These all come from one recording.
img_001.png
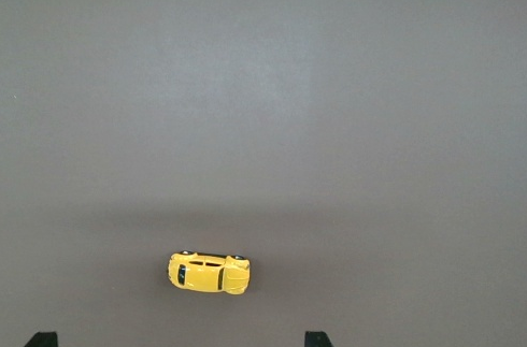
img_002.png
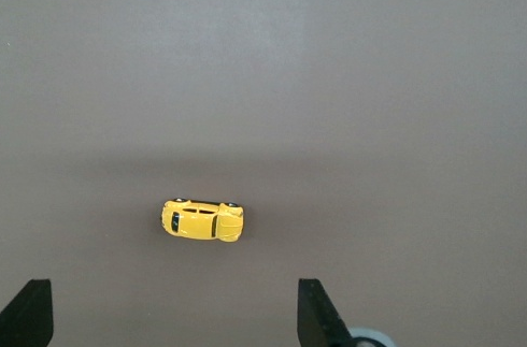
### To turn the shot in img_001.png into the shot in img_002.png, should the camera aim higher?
no

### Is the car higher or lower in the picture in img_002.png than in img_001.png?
higher

